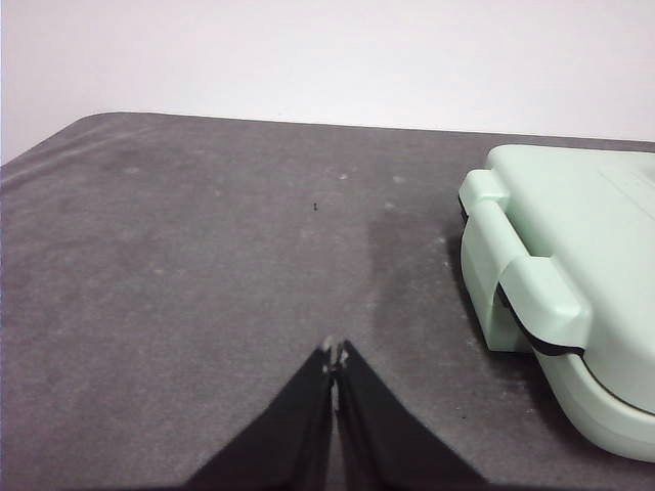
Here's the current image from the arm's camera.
**Question:** When you look at this photo, can you tell me which of the two, the point at (20, 193) or the point at (445, 76), is positioned farther away from the camera that took it?
**Answer:** The point at (445, 76) sits farther back.

**Question:** Estimate the camera's range to the point at (638, 118).
**Answer:** 0.702 m, roughly.

**Question:** Is the point at (5, 453) or the point at (99, 164) the nearer one?
**Answer:** The point at (5, 453), I think.

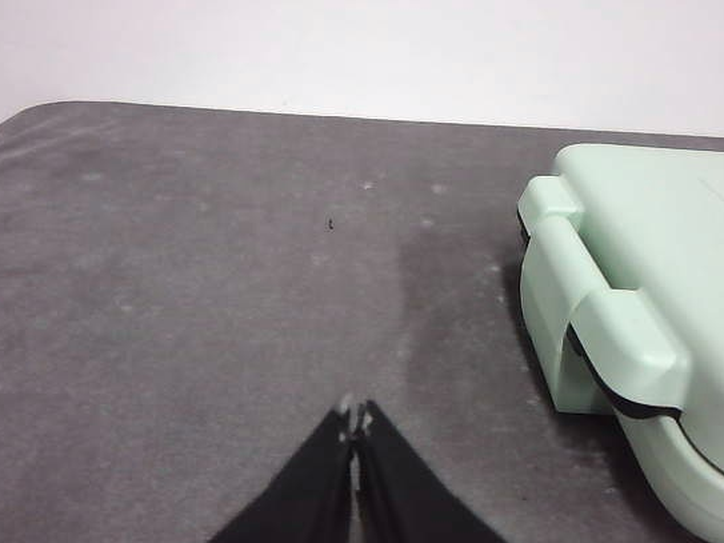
**Question:** When you look at this photo, can you tell me which of the two, the point at (555, 30) or the point at (176, 163), is positioned farther away from the camera that took it?
**Answer:** The point at (555, 30) sits farther back.

**Question:** Estimate the camera's range to the point at (215, 518).
**Answer:** 0.242 m, roughly.

**Question:** Is the point at (495, 151) or the point at (600, 266) the nearer one?
**Answer:** The point at (600, 266), I think.

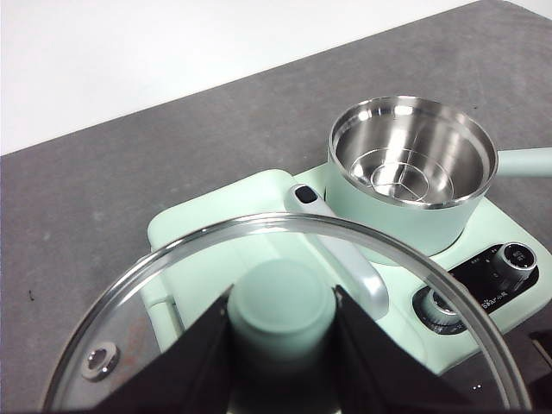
**Question:** When you look at this photo, can you tell me which of the two, the point at (150, 189) or the point at (21, 341), is positioned farther away from the camera that took it?
**Answer:** The point at (150, 189) sits farther back.

**Question:** Estimate the camera's range to the point at (256, 318).
**Answer:** 0.094 m, roughly.

**Question:** Is the point at (78, 124) or the point at (267, 74) the nearer one?
**Answer:** The point at (78, 124), I think.

